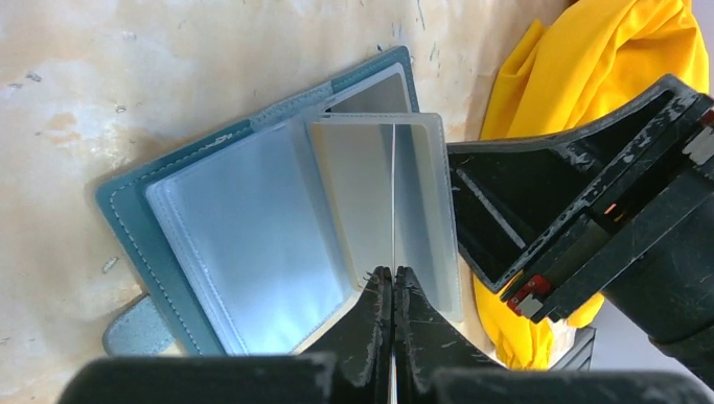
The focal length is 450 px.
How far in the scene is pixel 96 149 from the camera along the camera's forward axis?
0.469 feet

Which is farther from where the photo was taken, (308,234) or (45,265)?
(308,234)

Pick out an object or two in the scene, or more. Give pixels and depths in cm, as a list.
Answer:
- thin grey credit card [393,198]: 17.5 cm

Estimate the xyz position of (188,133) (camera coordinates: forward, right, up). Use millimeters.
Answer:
(162, -58, 24)

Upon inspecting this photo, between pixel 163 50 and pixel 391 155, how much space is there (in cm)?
8.3

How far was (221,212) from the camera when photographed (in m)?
0.163

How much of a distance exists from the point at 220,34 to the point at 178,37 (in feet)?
0.050

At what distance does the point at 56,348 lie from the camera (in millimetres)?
143

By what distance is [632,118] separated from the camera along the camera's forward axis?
14.4 cm

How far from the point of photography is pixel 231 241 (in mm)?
168

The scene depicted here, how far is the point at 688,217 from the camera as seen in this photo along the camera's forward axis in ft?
0.467

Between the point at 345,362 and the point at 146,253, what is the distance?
0.102 m

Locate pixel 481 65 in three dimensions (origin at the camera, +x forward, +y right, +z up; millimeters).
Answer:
(290, 81, 89)

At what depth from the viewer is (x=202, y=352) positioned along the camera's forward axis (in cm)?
17.0

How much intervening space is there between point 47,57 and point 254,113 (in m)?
0.066

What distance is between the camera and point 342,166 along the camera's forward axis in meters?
0.187

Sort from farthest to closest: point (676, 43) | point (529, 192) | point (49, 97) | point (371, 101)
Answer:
point (676, 43), point (371, 101), point (529, 192), point (49, 97)

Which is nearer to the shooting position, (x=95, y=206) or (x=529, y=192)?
(x=95, y=206)
